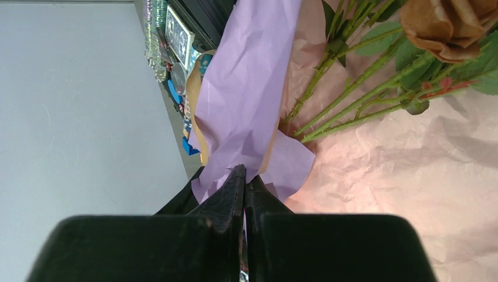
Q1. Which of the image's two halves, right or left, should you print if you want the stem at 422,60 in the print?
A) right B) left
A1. A

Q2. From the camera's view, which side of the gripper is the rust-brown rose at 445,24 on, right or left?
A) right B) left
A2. A

